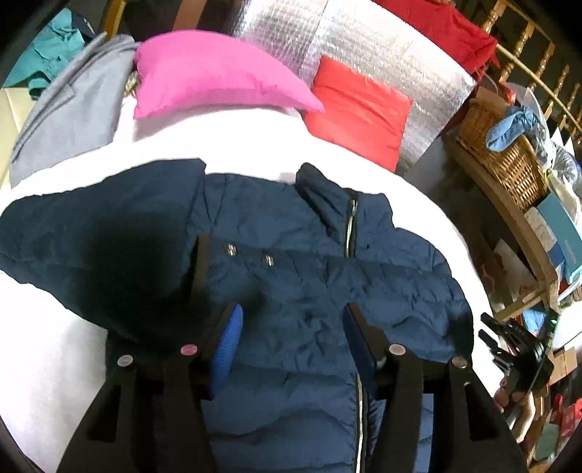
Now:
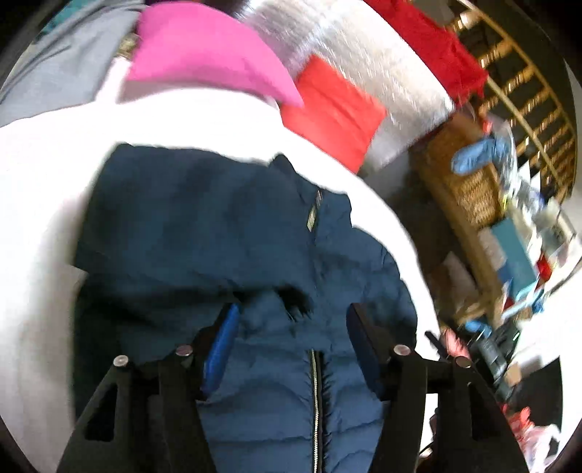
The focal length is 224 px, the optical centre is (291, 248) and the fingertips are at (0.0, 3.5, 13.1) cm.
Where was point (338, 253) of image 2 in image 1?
[382, 260]
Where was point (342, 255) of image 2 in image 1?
[386, 262]
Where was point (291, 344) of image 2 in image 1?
[334, 368]
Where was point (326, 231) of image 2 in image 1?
[367, 239]
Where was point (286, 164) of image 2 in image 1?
[314, 172]
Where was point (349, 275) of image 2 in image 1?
[394, 283]
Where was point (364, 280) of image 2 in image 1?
[411, 286]
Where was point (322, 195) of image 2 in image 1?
[357, 199]
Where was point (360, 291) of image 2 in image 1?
[407, 299]
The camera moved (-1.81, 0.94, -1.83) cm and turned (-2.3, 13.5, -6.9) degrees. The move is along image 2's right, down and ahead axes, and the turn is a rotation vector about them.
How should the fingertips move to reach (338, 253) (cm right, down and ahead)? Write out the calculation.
In image 1: (382, 260)
Lens distortion: too large to triangulate
Depth by eye ≈ 35.3 cm
Right of the camera = (x - centre x) * depth / focal length = (338 - 291) * 35.3 / 224 = 7.4 cm
Down from the camera = (y - centre y) * depth / focal length = (253 - 248) * 35.3 / 224 = 0.8 cm
Offset = (right, down, depth) - fingertips = (7.4, 0.8, 35.3) - (0.0, 3.5, 13.1) = (7.4, -2.7, 22.2) cm
Is that point where the fingertips would close? no
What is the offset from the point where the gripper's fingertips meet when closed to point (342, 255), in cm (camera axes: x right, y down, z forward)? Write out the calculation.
In image 1: (386, 262)
Lens distortion: too large to triangulate
Depth by eye ≈ 35.7 cm
Right of the camera = (x - centre x) * depth / focal length = (342 - 291) * 35.7 / 224 = 8.1 cm
Down from the camera = (y - centre y) * depth / focal length = (255 - 248) * 35.7 / 224 = 1.1 cm
Offset = (right, down, depth) - fingertips = (8.1, 1.1, 35.7) - (0.0, 3.5, 13.1) = (8.1, -2.4, 22.6) cm
Is that point where the fingertips would close? no
